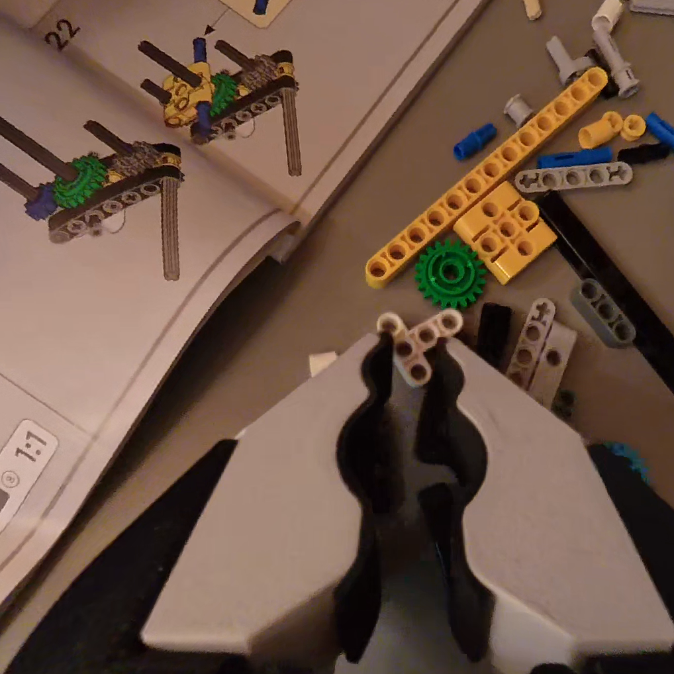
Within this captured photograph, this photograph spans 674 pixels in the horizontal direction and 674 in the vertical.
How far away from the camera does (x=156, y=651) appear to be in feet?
0.21

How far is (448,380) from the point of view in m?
0.12

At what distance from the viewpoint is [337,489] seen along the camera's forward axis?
0.276ft

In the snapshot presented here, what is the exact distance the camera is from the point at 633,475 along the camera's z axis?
3.14 inches

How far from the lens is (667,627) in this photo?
0.06 meters

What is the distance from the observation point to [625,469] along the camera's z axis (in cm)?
8.1

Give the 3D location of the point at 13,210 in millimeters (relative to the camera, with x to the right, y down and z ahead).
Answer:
(-78, -29, 153)

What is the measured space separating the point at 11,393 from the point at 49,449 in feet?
0.06

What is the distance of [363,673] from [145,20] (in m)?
0.20

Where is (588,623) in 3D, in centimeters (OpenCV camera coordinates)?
(3.1, 3.6, 5.8)

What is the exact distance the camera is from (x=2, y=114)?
0.16 m

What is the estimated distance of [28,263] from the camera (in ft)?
0.50

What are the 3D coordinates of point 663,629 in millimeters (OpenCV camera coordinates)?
(40, 36, 56)

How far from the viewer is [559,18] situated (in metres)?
0.19
